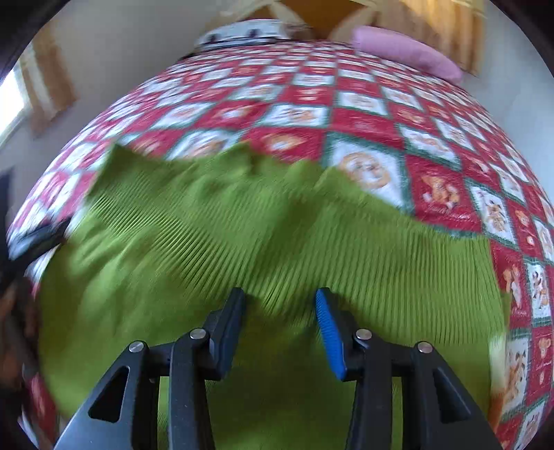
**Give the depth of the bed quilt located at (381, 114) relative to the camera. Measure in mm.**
253 mm

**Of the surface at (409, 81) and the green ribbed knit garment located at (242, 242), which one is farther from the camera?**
the surface at (409, 81)

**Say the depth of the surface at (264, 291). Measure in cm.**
11.8 cm

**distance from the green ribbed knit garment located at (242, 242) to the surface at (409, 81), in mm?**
675 mm

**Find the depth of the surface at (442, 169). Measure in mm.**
189 mm

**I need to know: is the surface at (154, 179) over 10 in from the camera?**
no

